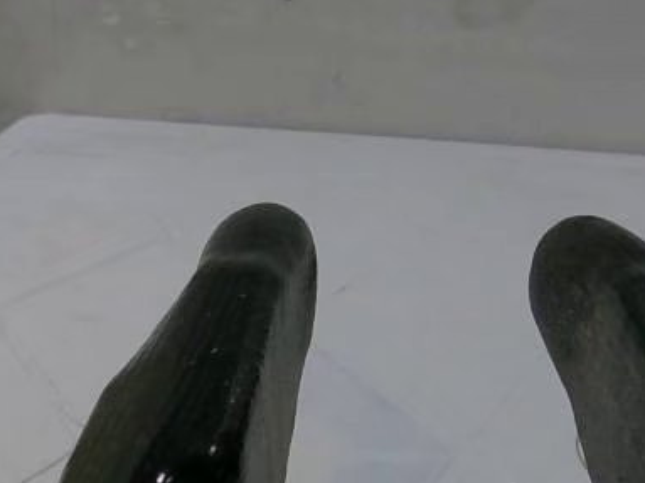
In the depth comparison of the point at (x=149, y=58) and the point at (x=565, y=261), the closer one is the point at (x=565, y=261).
The point at (x=605, y=231) is at a depth of 9.3cm.
The distance separating the point at (x=605, y=231) and the point at (x=497, y=435) is roughly 21.8cm.
Checking the point at (x=88, y=445) against the point at (x=497, y=435), the farther from the camera turns out to be the point at (x=497, y=435).
Relative to the camera, the point at (x=64, y=332) sits at a depth of 34.2cm.
Along the camera's viewing axis, the point at (x=7, y=470) is 26.1cm out.
